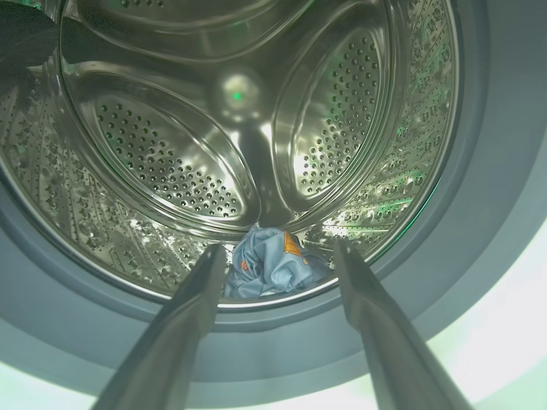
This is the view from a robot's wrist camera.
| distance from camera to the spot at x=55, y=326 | 0.164 metres |
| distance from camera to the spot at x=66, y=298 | 0.181 metres |
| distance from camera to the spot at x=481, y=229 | 0.148 metres |
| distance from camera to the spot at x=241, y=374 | 0.187 metres |
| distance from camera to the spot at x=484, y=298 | 0.164 metres |
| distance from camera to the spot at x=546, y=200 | 0.130 metres |
